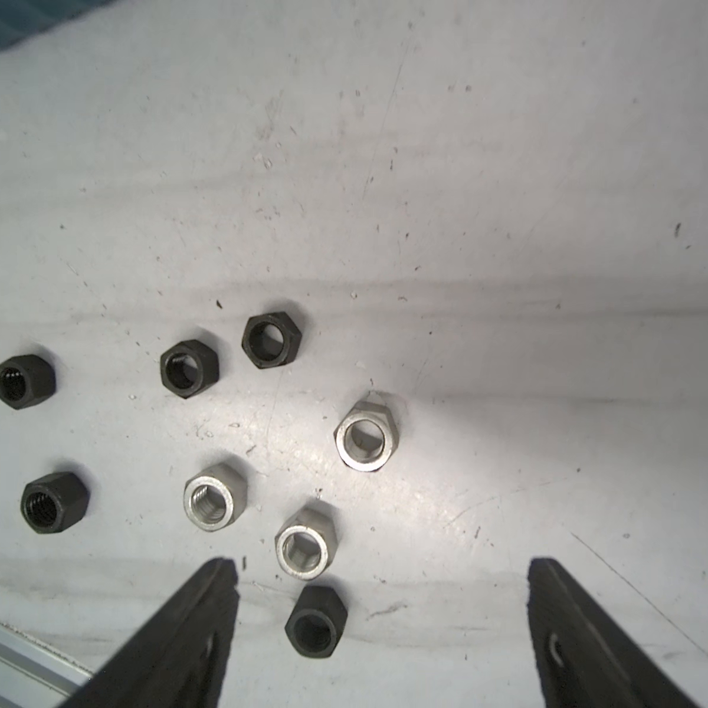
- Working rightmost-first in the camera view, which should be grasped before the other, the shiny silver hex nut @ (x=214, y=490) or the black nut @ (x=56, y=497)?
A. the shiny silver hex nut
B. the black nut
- A
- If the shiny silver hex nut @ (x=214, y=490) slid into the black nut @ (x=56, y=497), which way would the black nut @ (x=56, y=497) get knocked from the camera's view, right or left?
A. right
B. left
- B
